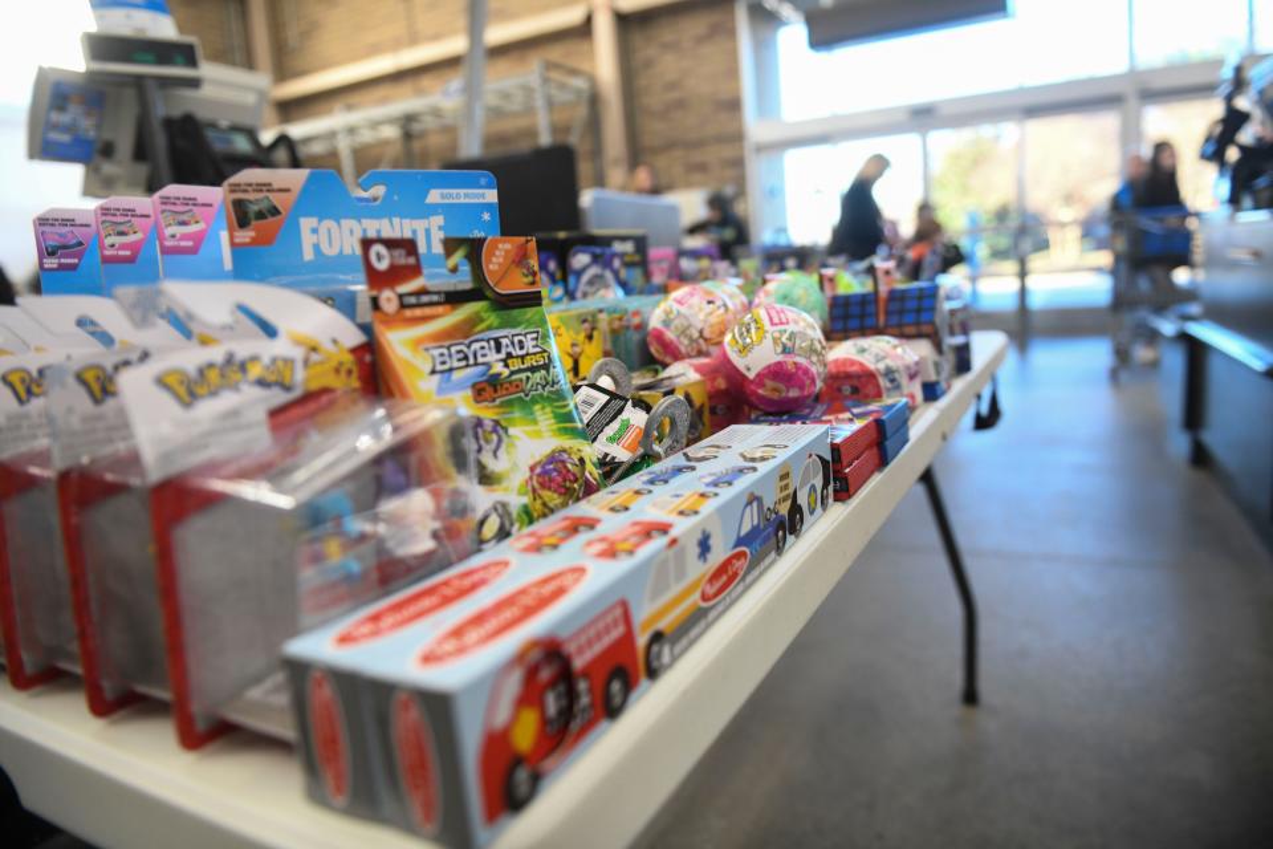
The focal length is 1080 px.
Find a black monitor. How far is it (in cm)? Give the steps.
Position in the image: (532, 189)
Edges: (448, 162), (578, 207)
Size in pixels = sqrt((578 - 448)**2 + (207 - 162)**2) = 138 px
Physical size ~ 30.2 cm
Depth = focal length * physical size / size in pixels = 1080 * 30.2 / 138 = 236.3 cm
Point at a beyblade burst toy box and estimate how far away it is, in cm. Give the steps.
Position in the image: (483, 369)
Edges: (409, 239), (560, 507)
Size in pixels = sqrt((560 - 409)**2 + (507 - 239)**2) = 308 px
Physical size ~ 23.1 cm
Depth = focal length * physical size / size in pixels = 1080 * 23.1 / 308 = 81.0 cm
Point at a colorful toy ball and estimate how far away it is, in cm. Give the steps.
Position in the image: (776, 357)
Edges: (757, 307), (796, 409)
Size in pixels = sqrt((796 - 757)**2 + (409 - 307)**2) = 109 px
Physical size ~ 11.1 cm
Depth = focal length * physical size / size in pixels = 1080 * 11.1 / 109 = 110.0 cm
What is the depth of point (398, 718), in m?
0.576
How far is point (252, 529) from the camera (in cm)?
64.7
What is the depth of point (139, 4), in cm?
255.0
